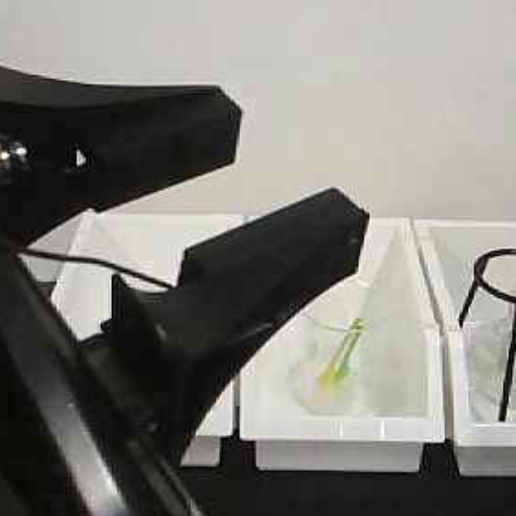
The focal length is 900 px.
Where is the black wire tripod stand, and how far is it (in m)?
(478, 282), 0.862 m
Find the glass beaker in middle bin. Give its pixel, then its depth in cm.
(344, 387), 80.5 cm
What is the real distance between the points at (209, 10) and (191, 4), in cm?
1.8
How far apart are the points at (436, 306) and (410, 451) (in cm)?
11.6
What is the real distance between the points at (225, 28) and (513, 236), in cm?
33.5
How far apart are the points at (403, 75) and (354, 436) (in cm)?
35.1
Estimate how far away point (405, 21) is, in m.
0.841
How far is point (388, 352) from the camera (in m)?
0.834
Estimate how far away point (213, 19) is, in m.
0.847
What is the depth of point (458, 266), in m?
0.859
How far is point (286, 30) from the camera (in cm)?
84.9
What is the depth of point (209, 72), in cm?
86.6
